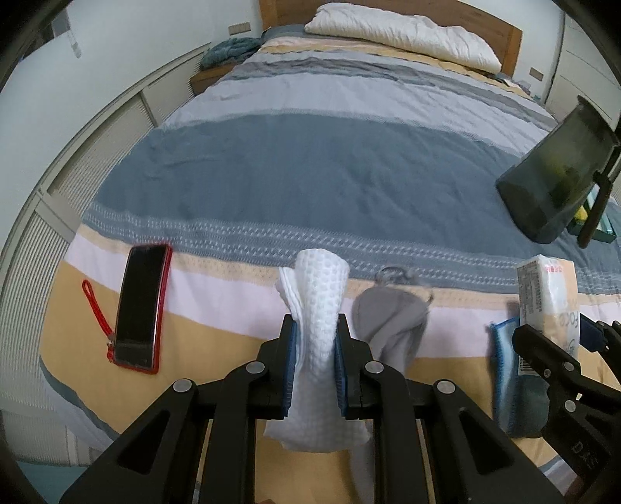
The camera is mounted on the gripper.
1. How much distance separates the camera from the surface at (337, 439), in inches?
It's about 3 inches away.
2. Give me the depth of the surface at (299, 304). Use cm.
It's about 11 centimetres away.
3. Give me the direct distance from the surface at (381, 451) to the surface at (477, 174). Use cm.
Close to 39 centimetres.
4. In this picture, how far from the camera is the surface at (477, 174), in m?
Approximately 0.29 metres.
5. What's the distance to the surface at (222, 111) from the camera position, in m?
Maybe 0.43 metres.
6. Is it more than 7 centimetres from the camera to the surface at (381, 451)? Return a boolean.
false
